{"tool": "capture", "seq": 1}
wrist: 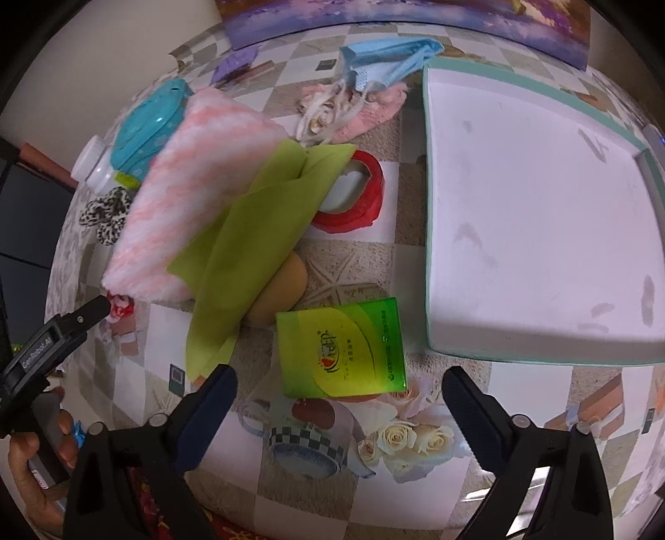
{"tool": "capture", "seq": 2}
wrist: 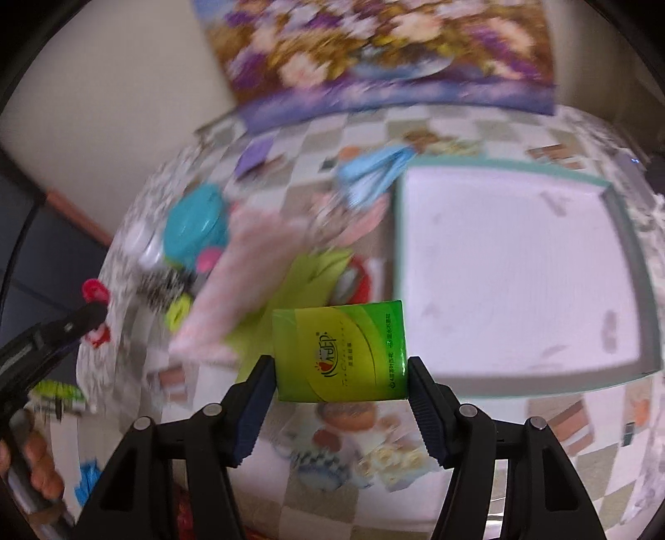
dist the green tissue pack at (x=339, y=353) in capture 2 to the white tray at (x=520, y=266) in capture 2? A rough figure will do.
19 cm
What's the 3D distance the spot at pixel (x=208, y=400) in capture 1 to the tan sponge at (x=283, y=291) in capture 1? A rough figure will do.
8 cm
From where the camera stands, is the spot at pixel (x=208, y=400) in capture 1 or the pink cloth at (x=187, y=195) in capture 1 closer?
the spot at pixel (x=208, y=400) in capture 1
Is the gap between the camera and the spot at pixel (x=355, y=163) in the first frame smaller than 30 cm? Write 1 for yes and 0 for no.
1
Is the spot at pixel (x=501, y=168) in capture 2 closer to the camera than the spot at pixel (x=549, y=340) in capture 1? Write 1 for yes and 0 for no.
0
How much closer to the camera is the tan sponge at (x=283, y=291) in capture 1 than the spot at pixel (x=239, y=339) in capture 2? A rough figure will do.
7 cm
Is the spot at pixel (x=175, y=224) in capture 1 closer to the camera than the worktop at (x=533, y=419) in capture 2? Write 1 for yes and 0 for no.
0
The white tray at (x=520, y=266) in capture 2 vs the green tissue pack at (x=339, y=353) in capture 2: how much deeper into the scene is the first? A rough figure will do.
8 cm
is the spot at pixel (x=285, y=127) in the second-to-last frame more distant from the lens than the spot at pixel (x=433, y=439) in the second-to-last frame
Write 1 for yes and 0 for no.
1
